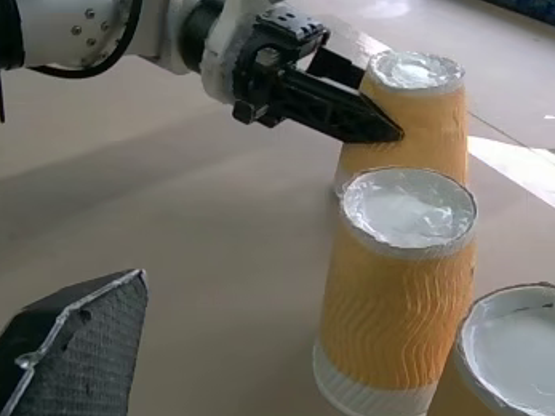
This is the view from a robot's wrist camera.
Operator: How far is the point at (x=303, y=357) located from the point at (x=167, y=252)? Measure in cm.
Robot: About 10.6 cm.
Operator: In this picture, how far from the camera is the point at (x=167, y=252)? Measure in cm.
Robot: About 34.9 cm.
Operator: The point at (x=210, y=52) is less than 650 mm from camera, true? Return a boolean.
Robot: True
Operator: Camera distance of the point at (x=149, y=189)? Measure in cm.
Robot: About 39.8 cm.
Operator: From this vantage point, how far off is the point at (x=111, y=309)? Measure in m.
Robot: About 0.088 m.
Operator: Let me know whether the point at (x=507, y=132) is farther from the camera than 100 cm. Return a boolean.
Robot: False
